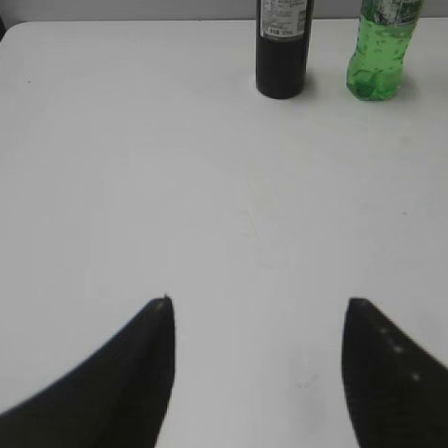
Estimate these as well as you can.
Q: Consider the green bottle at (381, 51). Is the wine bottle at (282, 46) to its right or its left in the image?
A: Left
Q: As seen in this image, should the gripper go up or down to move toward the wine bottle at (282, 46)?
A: Up
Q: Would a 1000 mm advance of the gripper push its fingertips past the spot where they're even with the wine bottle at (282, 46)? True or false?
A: True
